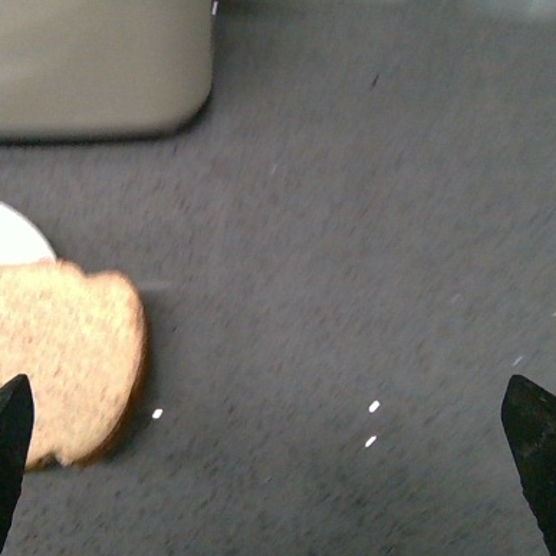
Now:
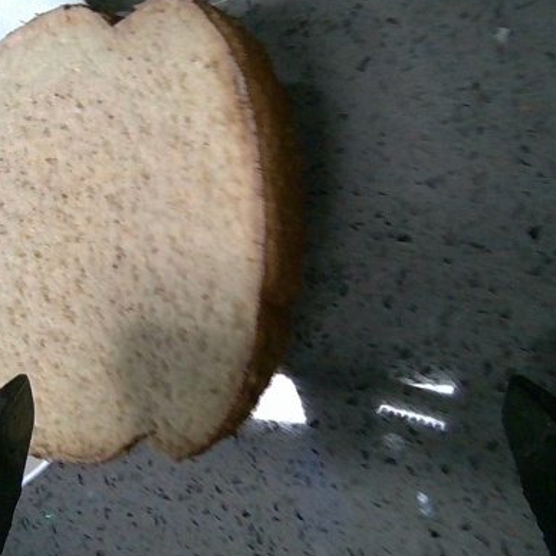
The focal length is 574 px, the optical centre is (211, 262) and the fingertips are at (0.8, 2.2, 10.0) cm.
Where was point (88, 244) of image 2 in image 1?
[39, 363]
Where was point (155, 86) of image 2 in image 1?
[99, 304]
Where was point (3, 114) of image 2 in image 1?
out of view
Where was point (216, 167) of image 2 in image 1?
[120, 340]
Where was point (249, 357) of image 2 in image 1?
[120, 416]
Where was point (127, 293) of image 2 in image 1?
[58, 387]
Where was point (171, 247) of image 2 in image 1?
[89, 369]
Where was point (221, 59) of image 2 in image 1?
[133, 302]
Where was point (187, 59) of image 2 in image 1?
[117, 298]
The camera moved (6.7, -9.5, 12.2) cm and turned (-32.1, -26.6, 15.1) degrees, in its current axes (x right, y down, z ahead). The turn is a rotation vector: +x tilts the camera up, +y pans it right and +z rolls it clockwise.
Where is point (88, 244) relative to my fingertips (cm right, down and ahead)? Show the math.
In image 1: (39, 363)
Lens distortion: small
Corrected for the turn = (39, 363) rotated by (32.1, 26.6, -15.1) degrees = (302, 34)
Shift in x = 302 - 88 = 214 px
Pixels from centre = 302 - 211 = 91 px
Depth = (focal length * move right - pixels from centre * move ahead) / shift = (574 * 6.7 - 91 * 12.2) / 214 = (3845.8 - 1110.2) / 214 = 2735.6 / 214 = 12.8 cm
Right of the camera = (x - centre x) * depth / focal length = (88 - 211) * 12.8 / 574 = -2.7 cm
Down from the camera = (y - centre y) * depth / focal length = (244 - 262) * 12.8 / 574 = -0.4 cm
Offset = (right, down, depth) - fingertips = (-2.7, -0.4, 12.8) - (0.8, 2.2, 10.0) = (-3.5, -2.6, 2.8) cm
If I closed now, would that point be between the fingertips? no
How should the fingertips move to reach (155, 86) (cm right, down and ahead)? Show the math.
In image 1: (99, 304)
Lens distortion: small
Corrected for the turn = (99, 304) rotated by (32.1, 26.6, -15.1) degrees = (346, -54)
Shift in x = 346 - 155 = 191 px
Pixels from centre = 346 - 211 = 135 px
Depth = (focal length * move right - pixels from centre * move ahead) / shift = (574 * 6.7 - 135 * 12.2) / 191 = (3845.8 - 1647) / 191 = 2198.8 / 191 = 11.5 cm
Right of the camera = (x - centre x) * depth / focal length = (155 - 211) * 11.5 / 574 = -1.1 cm
Down from the camera = (y - centre y) * depth / focal length = (86 - 262) * 11.5 / 574 = -3.5 cm
Offset = (right, down, depth) - fingertips = (-1.1, -3.5, 11.5) - (0.8, 2.2, 10.0) = (-1.9, -5.7, 1.5) cm
If I closed now, would that point be between the fingertips? no
